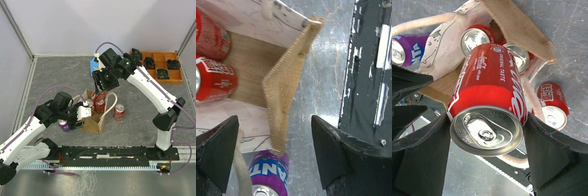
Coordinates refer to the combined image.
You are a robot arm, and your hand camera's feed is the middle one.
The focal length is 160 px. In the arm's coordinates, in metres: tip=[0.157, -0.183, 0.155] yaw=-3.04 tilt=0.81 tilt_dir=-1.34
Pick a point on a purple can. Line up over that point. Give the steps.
Purple can: at (268, 176)
Where the gripper would land: (274, 118)
Offset right in the image ≈ -0.015 m
Offset up in the image ≈ -0.083 m
Image right, in the arm's axes = (cos(yaw), sin(yaw)) = (cos(-3.04), sin(-3.04)) = (-0.995, -0.101)
Image up, in the arm's axes = (-sin(yaw), cos(yaw)) = (0.101, -0.995)
Move = offset right × image right + offset up × image up = -0.015 × (-0.995, -0.101) + (-0.083) × (0.101, -0.995) = (0.007, 0.084) m
New position = tip + move = (0.157, -0.183) + (0.007, 0.084) = (0.164, -0.099) m
Distance to move = √(0.007² + 0.084²) = 0.084 m
Lined up before the move (within 0.02 m)? 0.084 ≥ 0.02, so no
